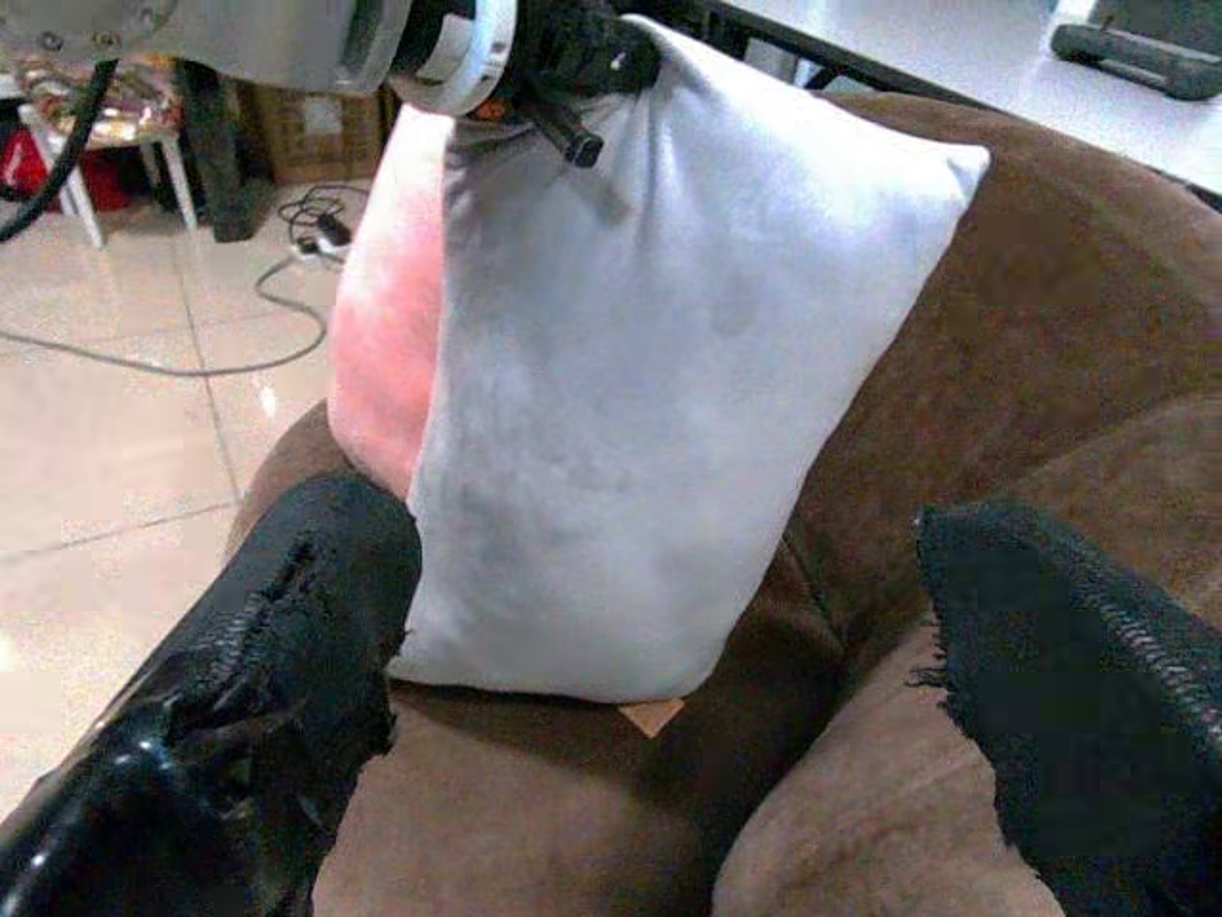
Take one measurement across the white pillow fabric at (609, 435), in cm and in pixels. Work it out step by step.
True span ≈ 39.1 cm
Endpoints: (511, 691), (750, 70)
Apparent span = √((750 - 511)² + (691 - 70)²) = 665 px
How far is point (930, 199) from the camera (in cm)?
37.4
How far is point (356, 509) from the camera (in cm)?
8.8
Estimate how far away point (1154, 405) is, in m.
0.432
